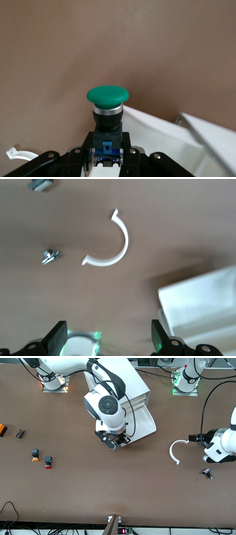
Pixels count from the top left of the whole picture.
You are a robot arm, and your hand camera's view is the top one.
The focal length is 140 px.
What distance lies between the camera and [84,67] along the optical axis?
36.4cm

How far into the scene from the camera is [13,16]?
0.345m

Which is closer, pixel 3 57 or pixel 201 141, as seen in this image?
pixel 201 141

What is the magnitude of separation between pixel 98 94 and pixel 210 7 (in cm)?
33.4

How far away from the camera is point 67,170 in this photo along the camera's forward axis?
0.089 m

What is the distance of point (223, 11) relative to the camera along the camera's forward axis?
0.310 meters

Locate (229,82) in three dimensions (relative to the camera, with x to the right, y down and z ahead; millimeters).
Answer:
(270, -17, 346)

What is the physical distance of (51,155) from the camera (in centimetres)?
10.9

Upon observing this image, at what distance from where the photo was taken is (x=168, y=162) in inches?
3.99

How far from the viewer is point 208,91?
35.5cm

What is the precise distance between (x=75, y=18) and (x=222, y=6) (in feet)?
1.080

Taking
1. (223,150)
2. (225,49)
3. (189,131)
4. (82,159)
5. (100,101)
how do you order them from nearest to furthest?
1. (82,159)
2. (100,101)
3. (223,150)
4. (189,131)
5. (225,49)

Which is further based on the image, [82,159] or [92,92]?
[92,92]

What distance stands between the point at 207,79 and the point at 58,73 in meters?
0.377

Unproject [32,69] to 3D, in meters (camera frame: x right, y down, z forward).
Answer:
(-0.230, -0.052, 0.376)

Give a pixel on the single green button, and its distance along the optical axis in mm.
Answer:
[107,107], 134 mm

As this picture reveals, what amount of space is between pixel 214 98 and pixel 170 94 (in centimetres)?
11.1

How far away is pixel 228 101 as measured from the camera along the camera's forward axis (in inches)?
14.08
